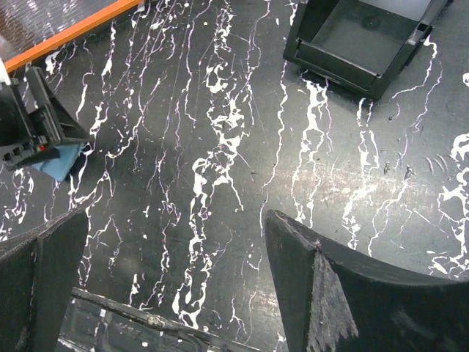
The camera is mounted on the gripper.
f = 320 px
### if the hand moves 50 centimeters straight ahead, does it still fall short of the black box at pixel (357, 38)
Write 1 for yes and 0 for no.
0

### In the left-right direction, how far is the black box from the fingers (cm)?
21.2 centimeters right.

